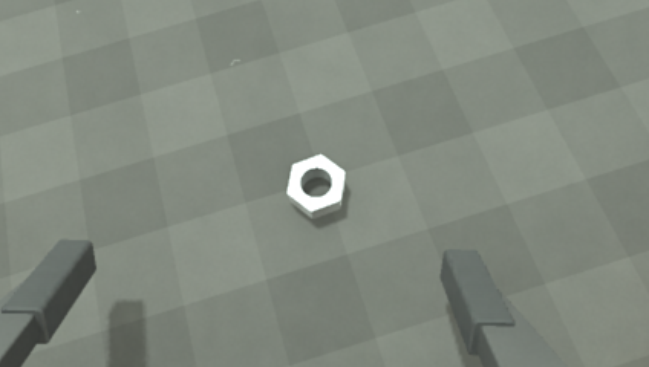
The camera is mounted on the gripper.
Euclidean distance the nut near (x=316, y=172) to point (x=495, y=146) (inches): 2.3
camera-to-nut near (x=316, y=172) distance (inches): 6.7
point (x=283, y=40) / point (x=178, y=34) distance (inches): 1.6
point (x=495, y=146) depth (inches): 6.9
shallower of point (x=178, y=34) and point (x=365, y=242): point (x=365, y=242)
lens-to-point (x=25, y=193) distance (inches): 7.0
